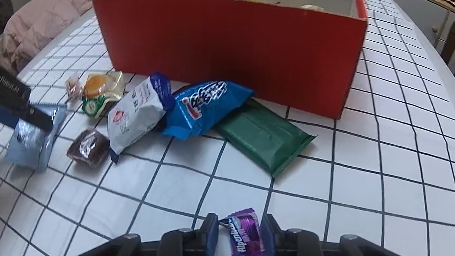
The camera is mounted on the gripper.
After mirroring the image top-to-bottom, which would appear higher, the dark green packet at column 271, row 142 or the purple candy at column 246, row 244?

the purple candy

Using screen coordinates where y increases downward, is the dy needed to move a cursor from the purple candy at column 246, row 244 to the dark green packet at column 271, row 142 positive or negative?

negative

